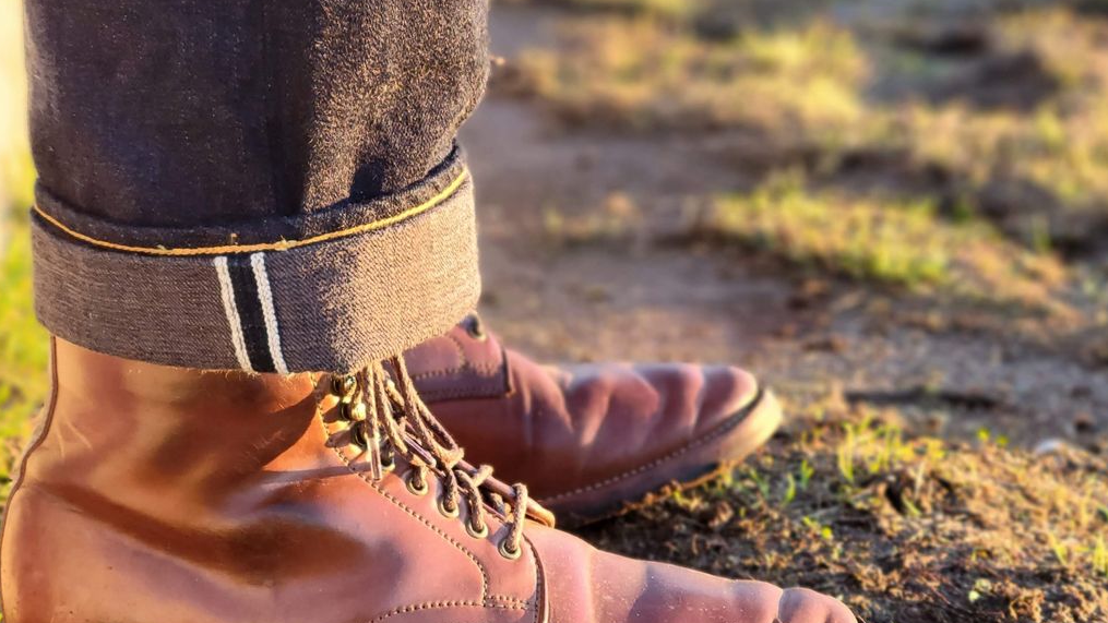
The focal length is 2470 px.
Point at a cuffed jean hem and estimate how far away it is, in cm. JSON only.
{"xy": [266, 283], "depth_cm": 80.6}
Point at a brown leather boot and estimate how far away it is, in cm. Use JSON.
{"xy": [371, 608], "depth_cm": 88.2}
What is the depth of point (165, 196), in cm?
80.5
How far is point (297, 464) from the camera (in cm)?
87.4
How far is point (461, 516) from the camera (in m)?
0.904
